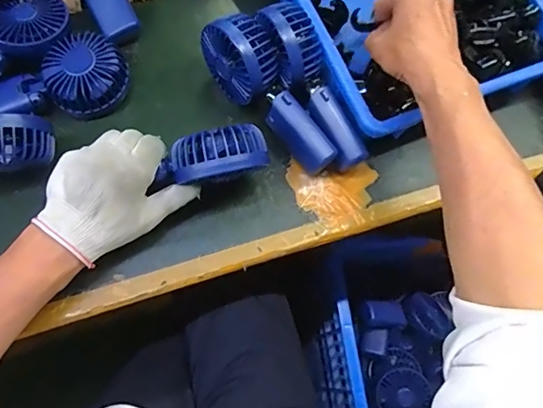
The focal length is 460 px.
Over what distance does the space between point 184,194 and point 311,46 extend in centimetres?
18.9

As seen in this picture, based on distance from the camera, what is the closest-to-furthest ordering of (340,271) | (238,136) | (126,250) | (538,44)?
(238,136) → (126,250) → (538,44) → (340,271)

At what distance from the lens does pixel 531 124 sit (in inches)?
21.07

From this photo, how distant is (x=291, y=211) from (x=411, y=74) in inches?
6.58

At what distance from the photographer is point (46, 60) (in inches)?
17.35

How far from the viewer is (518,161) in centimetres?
34.3

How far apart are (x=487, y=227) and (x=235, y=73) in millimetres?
261

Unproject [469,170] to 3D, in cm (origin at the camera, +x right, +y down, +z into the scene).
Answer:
(13.8, -2.5, 34.4)

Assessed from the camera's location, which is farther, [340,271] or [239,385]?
[340,271]

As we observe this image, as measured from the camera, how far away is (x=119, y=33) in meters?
0.469

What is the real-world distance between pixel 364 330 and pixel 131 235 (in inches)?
21.80

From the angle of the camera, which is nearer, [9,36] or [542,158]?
[9,36]

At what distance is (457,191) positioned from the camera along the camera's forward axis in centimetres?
35.0

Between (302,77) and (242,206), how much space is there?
0.462 feet

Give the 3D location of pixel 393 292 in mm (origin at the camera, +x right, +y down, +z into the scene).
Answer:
(201, 147, 822)

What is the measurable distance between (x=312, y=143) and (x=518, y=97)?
10.31 inches

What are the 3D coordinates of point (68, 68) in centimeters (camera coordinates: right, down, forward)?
(-20.9, -13.8, 44.1)

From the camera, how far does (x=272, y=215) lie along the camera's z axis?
0.460m

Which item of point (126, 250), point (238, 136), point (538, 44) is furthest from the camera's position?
point (538, 44)

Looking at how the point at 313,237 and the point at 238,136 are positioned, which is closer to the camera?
the point at 238,136

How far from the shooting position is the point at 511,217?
0.321m

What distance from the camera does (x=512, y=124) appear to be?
21.34 inches

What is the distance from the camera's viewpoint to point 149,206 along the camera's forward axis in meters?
0.392
